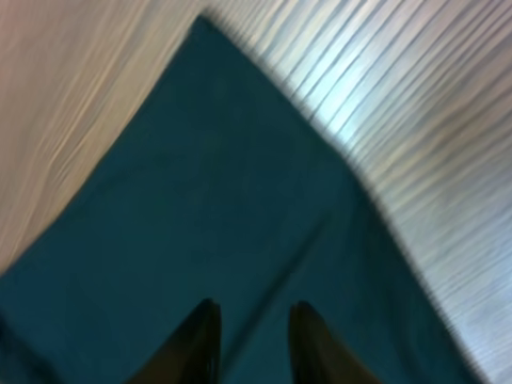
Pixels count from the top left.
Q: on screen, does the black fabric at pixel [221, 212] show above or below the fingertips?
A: Above
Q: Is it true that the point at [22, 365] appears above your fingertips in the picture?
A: No
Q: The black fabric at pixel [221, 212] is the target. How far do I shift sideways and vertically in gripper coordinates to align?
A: Left: 1.1 in and down: 2.6 in
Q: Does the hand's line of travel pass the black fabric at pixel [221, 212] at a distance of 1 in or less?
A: No
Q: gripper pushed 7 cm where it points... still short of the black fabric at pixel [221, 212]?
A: Yes
